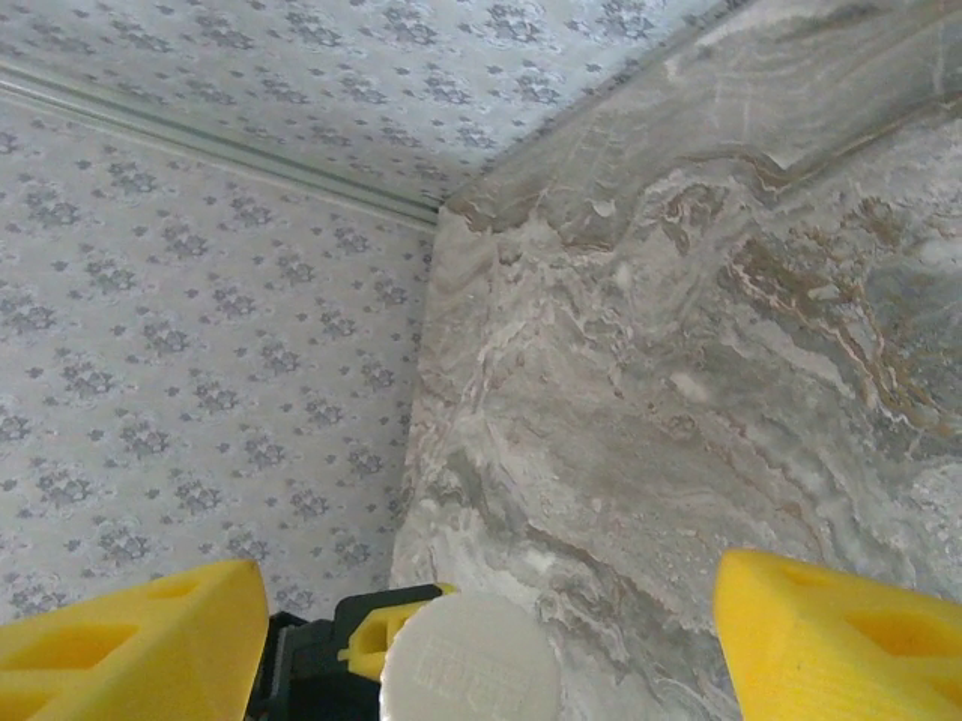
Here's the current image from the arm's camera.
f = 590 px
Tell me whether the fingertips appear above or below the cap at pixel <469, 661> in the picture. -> Above
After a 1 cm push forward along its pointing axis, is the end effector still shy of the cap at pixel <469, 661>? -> Yep
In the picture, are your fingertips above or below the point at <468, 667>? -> Above
